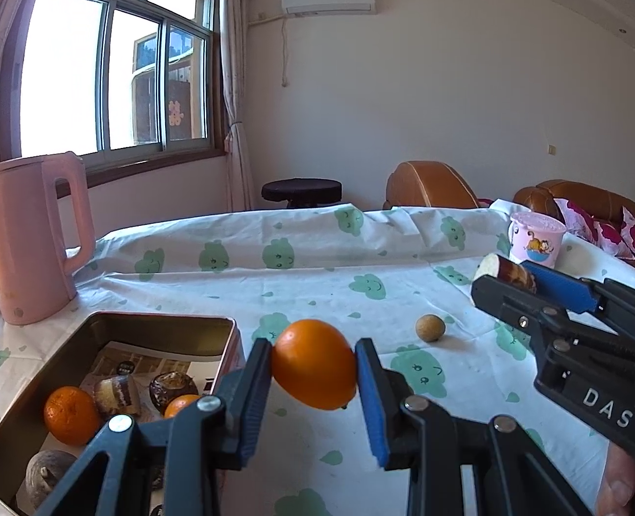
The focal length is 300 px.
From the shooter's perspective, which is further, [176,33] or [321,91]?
[321,91]

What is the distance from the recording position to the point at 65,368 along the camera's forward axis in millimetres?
166

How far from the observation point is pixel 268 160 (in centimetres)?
249.5

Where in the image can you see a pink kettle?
[35,234]

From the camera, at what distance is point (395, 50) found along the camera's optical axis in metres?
1.999

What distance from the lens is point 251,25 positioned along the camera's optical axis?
2.033m

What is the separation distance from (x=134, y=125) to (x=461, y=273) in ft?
5.759

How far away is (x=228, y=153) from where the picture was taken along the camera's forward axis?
2206 mm

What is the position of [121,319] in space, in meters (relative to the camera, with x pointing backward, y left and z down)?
(-0.222, 0.174, 0.053)

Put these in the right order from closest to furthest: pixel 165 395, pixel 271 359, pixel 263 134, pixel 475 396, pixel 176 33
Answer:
1. pixel 271 359
2. pixel 165 395
3. pixel 475 396
4. pixel 176 33
5. pixel 263 134

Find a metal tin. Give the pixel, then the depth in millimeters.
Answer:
[159, 322], 221 millimeters

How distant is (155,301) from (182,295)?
3.5 cm

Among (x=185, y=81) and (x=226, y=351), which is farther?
(x=185, y=81)

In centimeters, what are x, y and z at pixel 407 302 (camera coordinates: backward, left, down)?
(-32.6, -10.2, 5.0)

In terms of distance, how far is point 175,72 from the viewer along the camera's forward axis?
1614 millimetres

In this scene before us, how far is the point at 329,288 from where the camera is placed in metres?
0.360

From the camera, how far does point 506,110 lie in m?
2.005

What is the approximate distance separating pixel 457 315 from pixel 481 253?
0.214m

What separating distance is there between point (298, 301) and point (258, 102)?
2.482 metres
